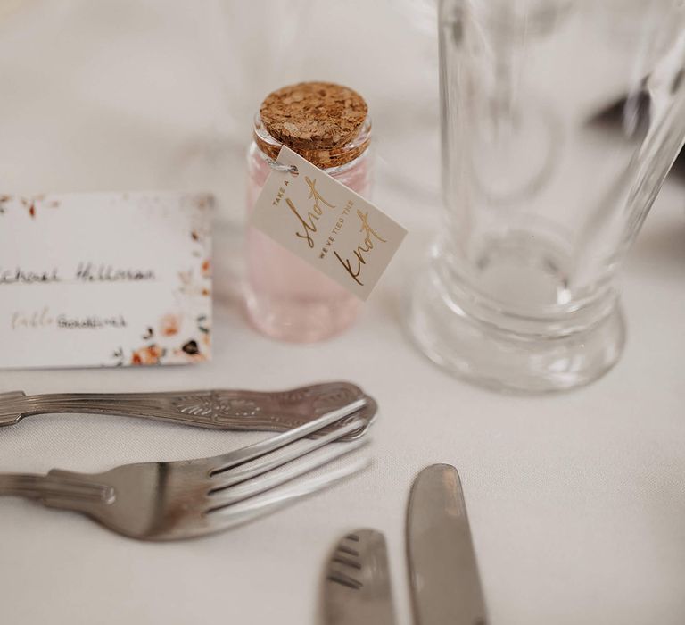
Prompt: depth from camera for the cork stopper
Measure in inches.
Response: 13.0

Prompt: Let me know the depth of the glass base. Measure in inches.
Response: 14.3

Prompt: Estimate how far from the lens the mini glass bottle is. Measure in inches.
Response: 13.1

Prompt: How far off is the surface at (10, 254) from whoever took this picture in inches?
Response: 14.2

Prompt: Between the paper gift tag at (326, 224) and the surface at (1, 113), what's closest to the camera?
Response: paper gift tag at (326, 224)

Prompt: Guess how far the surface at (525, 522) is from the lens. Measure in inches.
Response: 12.5

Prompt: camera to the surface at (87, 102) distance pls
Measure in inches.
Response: 17.5

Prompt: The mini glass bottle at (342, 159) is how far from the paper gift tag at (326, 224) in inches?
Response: 0.7

